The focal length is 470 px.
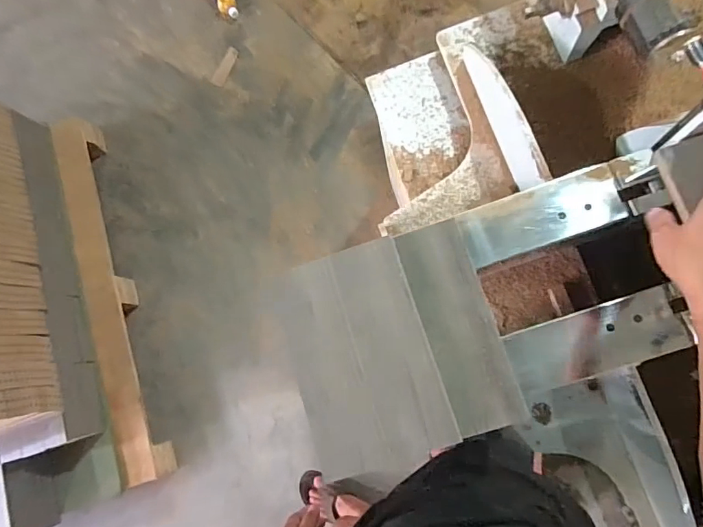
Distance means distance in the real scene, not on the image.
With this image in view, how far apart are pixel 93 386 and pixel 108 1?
51.40 inches

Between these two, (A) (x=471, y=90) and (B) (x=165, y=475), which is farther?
(B) (x=165, y=475)

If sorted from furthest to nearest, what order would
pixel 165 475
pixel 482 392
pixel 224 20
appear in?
pixel 224 20, pixel 165 475, pixel 482 392

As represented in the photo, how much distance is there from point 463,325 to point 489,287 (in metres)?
0.405

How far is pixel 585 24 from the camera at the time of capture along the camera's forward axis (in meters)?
0.749

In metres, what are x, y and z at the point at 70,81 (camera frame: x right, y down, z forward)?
(-0.984, -0.638, 1.654)

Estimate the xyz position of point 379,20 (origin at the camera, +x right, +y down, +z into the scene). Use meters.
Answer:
(0.091, -0.791, 1.538)

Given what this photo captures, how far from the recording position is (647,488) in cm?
68.2

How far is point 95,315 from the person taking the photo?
1.403m

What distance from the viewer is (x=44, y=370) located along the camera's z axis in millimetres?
1197

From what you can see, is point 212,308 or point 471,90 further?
point 212,308

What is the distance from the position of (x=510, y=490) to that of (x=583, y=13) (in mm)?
710

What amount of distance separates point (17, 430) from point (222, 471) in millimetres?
545

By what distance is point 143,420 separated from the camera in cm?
138.8

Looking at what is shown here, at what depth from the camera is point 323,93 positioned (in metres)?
1.534

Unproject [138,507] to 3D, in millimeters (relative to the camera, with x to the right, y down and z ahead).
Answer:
(-648, 743, 1419)

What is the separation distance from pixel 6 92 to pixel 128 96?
0.410 meters

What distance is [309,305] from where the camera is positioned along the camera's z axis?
45.8 centimetres

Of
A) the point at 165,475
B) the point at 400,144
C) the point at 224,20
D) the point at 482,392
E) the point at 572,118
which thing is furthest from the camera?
the point at 224,20

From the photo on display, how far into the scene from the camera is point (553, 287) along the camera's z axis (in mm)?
809

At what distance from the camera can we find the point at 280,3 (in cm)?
157.1

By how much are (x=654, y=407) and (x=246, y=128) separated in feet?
4.437

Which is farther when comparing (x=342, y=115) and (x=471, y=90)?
(x=342, y=115)
